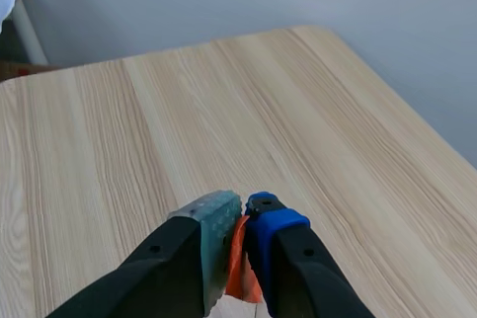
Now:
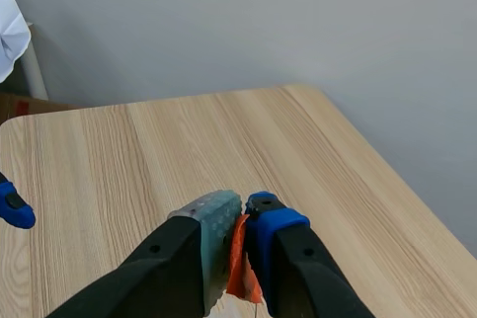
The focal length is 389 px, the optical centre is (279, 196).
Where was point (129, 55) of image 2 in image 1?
[124, 8]
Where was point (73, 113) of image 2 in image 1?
[67, 71]
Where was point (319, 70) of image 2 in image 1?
[328, 7]
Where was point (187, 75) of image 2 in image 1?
[186, 25]
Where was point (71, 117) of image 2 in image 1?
[65, 75]
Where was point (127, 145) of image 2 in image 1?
[124, 101]
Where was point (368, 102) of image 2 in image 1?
[384, 39]
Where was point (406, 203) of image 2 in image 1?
[428, 145]
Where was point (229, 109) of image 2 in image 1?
[231, 56]
